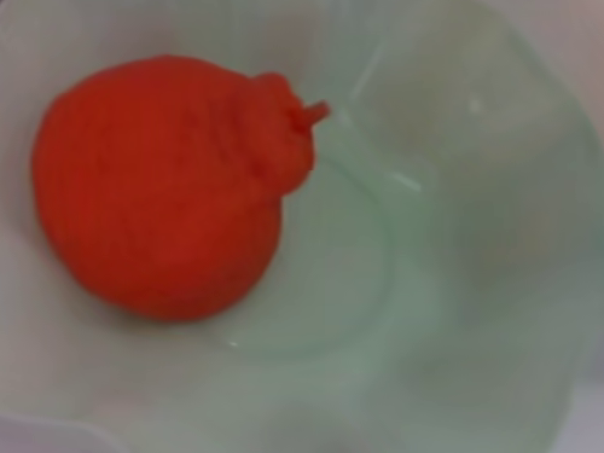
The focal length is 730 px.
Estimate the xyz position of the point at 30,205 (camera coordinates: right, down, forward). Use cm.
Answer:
(-8.3, -0.6, 22.8)

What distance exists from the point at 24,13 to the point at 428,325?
17.2 cm

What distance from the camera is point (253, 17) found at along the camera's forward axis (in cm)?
28.2

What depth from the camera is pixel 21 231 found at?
0.733 feet

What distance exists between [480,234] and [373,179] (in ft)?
0.16

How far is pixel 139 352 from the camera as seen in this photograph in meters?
0.24

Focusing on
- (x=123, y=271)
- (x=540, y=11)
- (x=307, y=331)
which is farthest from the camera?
(x=540, y=11)

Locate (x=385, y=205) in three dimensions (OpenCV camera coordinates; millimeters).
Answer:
(33, -8, 290)

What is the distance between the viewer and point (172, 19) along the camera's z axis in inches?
10.73

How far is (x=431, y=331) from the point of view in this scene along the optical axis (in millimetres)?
263

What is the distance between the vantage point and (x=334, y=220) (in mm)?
282

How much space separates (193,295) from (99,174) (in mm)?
46

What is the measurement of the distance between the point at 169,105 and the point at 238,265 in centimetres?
5.2

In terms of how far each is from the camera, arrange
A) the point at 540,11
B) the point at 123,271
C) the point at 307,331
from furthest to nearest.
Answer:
1. the point at 540,11
2. the point at 307,331
3. the point at 123,271

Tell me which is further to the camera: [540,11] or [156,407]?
[540,11]

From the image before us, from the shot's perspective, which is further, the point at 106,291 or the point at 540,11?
the point at 540,11

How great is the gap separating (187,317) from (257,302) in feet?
0.10

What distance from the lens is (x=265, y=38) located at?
0.940 feet

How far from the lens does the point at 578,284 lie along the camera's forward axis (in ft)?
0.78

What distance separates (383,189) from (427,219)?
21mm

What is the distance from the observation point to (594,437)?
264 millimetres

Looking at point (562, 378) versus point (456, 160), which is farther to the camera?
point (456, 160)

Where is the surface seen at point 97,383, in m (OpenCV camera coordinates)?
(-0.061, 0.047, 0.222)
